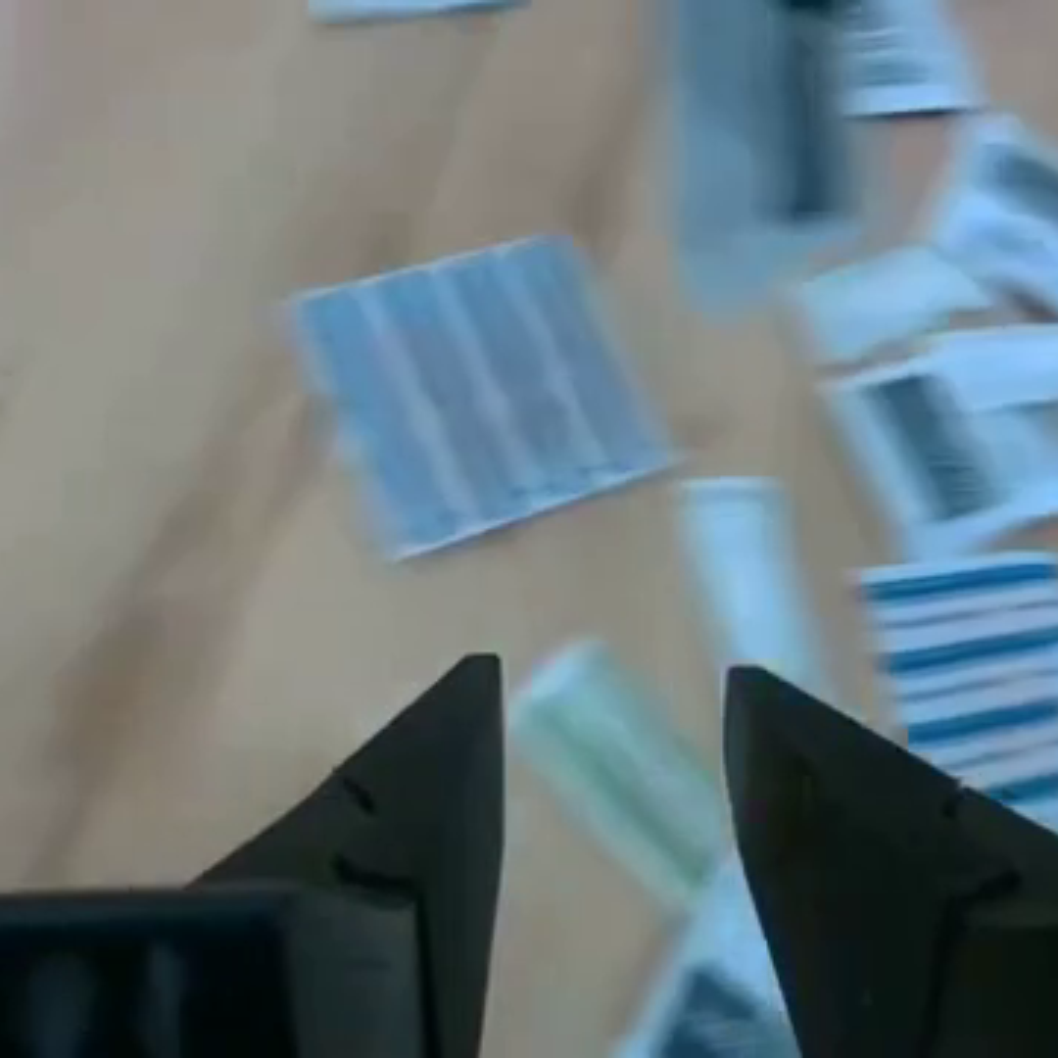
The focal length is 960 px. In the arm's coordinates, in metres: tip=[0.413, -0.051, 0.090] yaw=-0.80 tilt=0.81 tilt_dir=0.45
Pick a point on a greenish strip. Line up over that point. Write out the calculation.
Greenish strip: at (603, 768)
Spot straight below the gripper: (470, 795)
Gap right in the picture ~ 0.027 m
Gap up in the picture ~ 0.006 m
Picture right, in the arm's axes = (cos(yaw), sin(yaw)) = (cos(-0.80), sin(-0.80)) = (0.697, -0.717)
Picture up, in the arm's axes = (-sin(yaw), cos(yaw)) = (0.717, 0.697)
Move = gap right * picture right + gap up * picture up = 0.027 * (0.697, -0.717) + 0.006 * (0.717, 0.697) = (0.023, -0.015) m
Goal = tip + move = (0.413, -0.051) + (0.023, -0.015) = (0.436, -0.066) m
Length of the move = sqrt(0.023**2 + (-0.015)**2) = 0.027 m
Lined up before moving (within 0.02 m)? 0.027 >= 0.02, so no
